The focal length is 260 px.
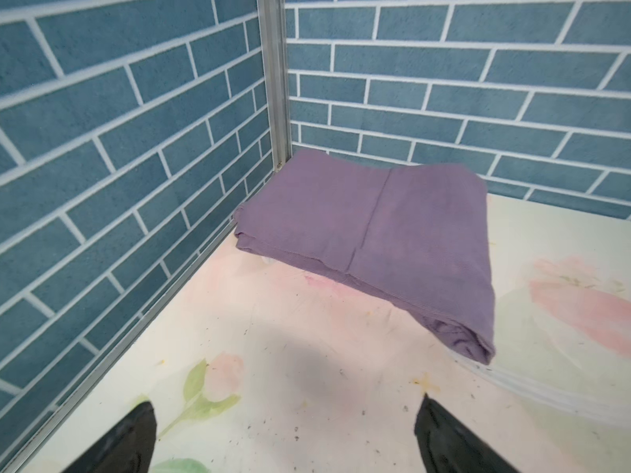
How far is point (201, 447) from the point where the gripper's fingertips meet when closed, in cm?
18.1

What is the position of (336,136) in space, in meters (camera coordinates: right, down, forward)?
(0.036, -0.176, 0.520)

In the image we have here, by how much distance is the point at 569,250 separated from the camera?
377mm

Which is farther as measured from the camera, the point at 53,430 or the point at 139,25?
the point at 139,25

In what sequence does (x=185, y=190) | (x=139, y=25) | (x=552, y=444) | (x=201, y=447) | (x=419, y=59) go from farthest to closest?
1. (x=419, y=59)
2. (x=185, y=190)
3. (x=139, y=25)
4. (x=552, y=444)
5. (x=201, y=447)

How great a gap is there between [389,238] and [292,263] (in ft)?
0.45

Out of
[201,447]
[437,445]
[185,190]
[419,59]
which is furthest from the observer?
[419,59]

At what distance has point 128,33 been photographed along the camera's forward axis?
24.7 cm

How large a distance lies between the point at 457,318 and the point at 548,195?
0.925 ft

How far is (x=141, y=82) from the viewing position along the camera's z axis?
0.27 metres

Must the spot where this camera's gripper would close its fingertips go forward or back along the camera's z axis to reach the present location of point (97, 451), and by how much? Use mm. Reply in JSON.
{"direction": "back", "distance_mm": 31}

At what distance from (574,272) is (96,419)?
0.54 m

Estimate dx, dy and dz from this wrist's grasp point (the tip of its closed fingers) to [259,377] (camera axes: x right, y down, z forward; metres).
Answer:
(-0.045, 0.074, 0.155)

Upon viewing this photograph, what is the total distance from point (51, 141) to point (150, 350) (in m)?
0.20

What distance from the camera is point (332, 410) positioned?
0.23 meters

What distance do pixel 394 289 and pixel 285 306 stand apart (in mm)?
127

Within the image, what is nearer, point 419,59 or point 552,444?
point 552,444

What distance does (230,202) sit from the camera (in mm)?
468

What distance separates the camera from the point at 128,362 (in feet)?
0.82

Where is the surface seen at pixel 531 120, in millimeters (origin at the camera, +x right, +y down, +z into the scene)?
(284, -143, 394)

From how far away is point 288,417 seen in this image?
226 millimetres

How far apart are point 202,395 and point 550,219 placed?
50.4cm

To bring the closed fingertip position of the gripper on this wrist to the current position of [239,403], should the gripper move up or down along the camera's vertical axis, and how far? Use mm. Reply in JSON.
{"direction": "down", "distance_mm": 89}

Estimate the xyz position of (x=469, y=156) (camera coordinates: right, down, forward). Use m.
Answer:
(0.236, -0.116, 0.448)

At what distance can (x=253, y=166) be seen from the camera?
20.03 inches

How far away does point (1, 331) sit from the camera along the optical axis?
7.90 inches

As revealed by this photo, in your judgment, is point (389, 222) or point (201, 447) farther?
point (389, 222)
